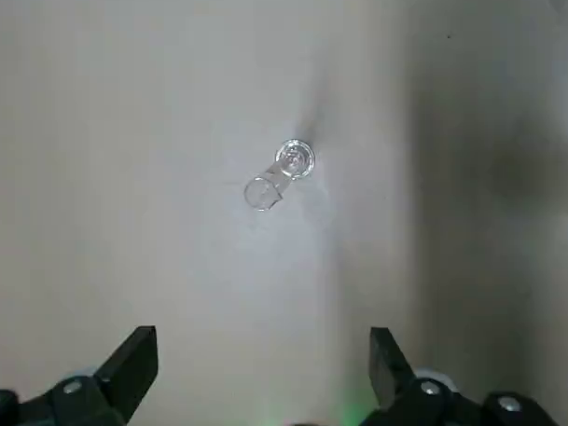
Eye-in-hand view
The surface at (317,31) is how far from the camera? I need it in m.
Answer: I'd estimate 0.50 m.
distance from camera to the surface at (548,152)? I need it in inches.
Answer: 20 in, roughly.
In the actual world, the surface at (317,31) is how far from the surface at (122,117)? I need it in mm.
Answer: They're about 328 mm apart.
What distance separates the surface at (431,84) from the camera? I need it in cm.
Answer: Around 50 cm.
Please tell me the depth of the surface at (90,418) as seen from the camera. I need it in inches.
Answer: Somewhere near 3 in.
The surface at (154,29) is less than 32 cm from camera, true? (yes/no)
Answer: no
